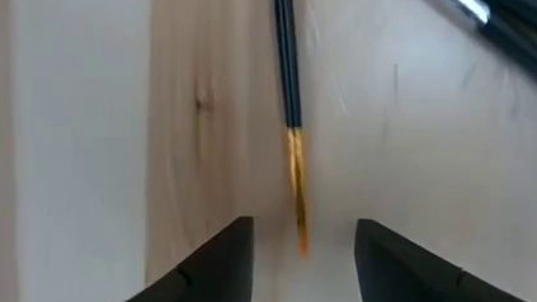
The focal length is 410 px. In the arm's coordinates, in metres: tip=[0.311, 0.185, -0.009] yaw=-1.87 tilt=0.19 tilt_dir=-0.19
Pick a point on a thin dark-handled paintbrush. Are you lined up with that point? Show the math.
Thin dark-handled paintbrush: pixel (288, 75)
Where the gripper would land: (305, 230)
Error right in the picture: about -0.005 m
Error up in the picture: about 0.041 m
Picture right, in the arm's axes = (cos(yaw), sin(yaw)) = (cos(-1.87), sin(-1.87)) = (-0.295, -0.956)
Picture up, in the arm's axes = (-sin(yaw), cos(yaw)) = (0.956, -0.295)
Move = error right * picture right + error up * picture up = -0.005 * (-0.295, -0.956) + 0.041 * (0.956, -0.295) = (0.041, -0.007) m
Target = tip + move = (0.311, 0.185) + (0.041, -0.007) = (0.352, 0.178) m
Length of the move = sqrt(0.041^2 + (-0.007)^2) = 0.042 m
Lined up (within 0.02 m)? 0.042 >= 0.02, so no
